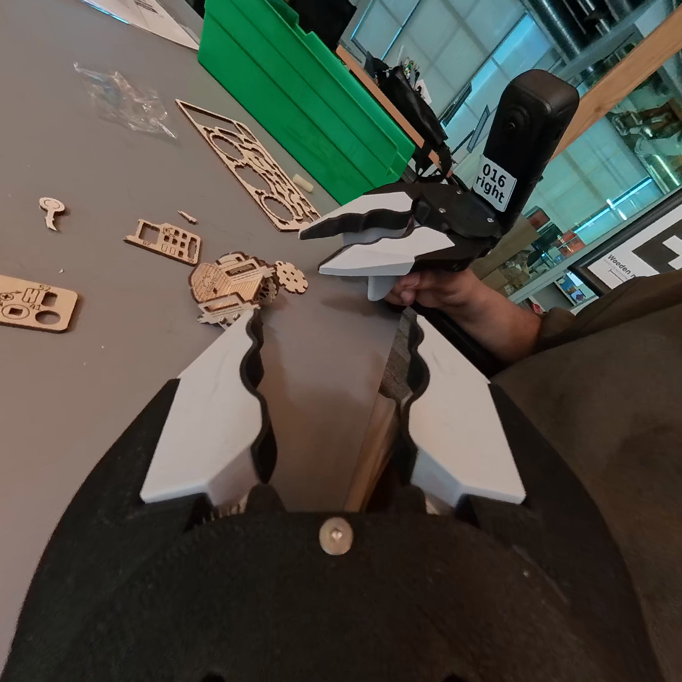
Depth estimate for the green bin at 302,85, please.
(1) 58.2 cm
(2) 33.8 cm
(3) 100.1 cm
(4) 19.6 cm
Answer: 2
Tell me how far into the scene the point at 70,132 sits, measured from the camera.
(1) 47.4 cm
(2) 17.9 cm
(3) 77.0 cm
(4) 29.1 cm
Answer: 2
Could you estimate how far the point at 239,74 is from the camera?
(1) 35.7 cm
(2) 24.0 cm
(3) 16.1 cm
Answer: 1
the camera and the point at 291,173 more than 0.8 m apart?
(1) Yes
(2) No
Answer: 2
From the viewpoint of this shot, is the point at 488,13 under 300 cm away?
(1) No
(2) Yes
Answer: 1
